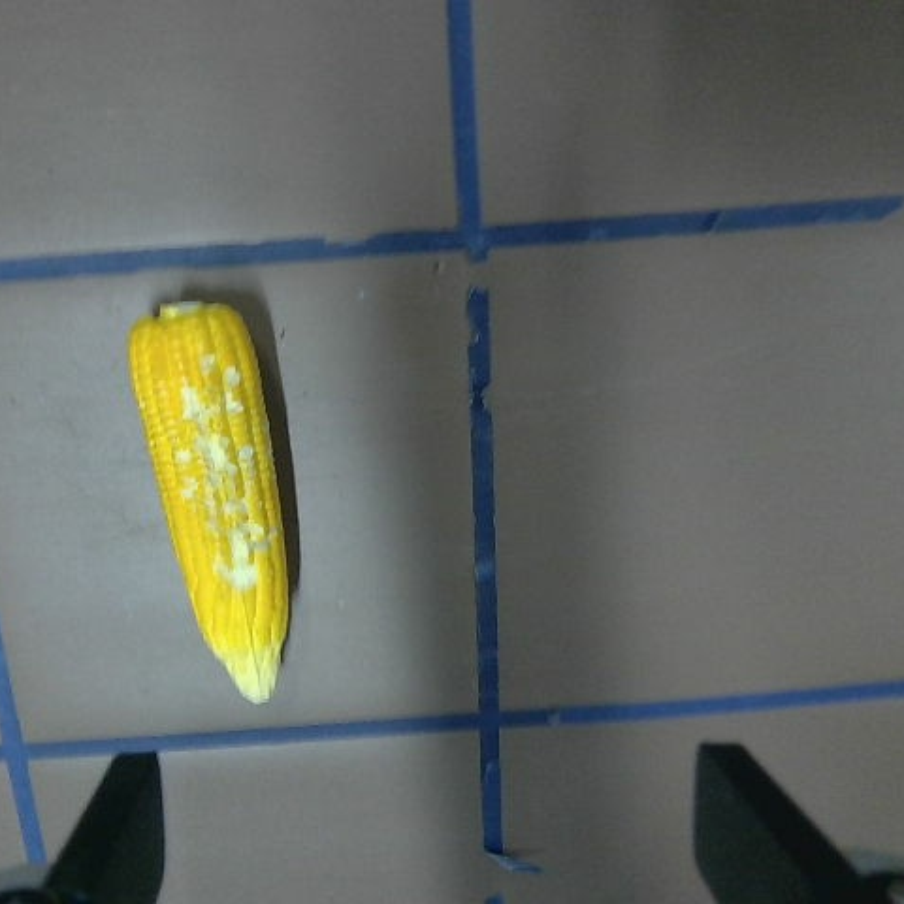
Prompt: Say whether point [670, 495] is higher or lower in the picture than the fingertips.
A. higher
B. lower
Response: A

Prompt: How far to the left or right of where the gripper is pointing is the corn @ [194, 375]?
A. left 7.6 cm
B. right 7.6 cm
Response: A

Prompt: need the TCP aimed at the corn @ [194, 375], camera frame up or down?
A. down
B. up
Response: B

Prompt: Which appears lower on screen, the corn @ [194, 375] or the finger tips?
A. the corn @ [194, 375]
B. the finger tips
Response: B

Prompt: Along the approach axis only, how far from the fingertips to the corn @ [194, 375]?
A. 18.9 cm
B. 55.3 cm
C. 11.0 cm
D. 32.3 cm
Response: A

